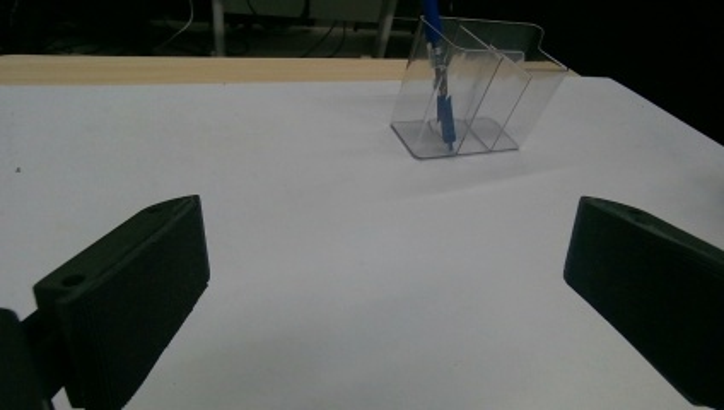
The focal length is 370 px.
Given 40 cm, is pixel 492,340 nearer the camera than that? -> Yes
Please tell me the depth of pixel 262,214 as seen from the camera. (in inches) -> 9.8 in
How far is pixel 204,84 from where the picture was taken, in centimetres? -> 34.9 cm
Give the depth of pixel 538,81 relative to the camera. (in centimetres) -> 31.1 cm
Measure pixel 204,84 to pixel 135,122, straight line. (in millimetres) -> 81 mm
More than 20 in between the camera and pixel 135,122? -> No
